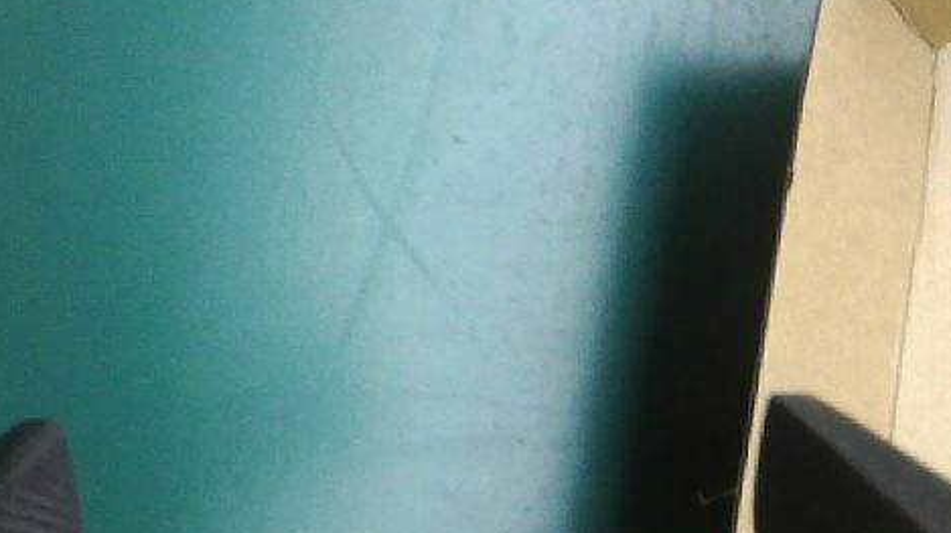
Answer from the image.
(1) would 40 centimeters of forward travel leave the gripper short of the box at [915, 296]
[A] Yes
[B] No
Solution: B
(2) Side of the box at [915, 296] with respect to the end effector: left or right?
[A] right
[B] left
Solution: A
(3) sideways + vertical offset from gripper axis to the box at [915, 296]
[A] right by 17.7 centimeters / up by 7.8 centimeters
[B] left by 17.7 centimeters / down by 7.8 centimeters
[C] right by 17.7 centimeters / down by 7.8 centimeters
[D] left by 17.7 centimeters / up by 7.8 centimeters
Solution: C
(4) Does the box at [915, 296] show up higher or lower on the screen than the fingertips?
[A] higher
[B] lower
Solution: A
